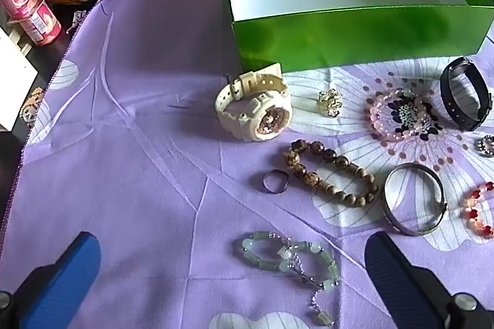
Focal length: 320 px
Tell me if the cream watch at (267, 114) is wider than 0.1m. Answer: No
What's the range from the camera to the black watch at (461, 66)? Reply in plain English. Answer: From the viewpoint of this photo, the black watch at (461, 66) is 0.250m away.
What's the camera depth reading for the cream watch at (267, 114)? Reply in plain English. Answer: From where the picture was taken, the cream watch at (267, 114) is about 0.255m away.
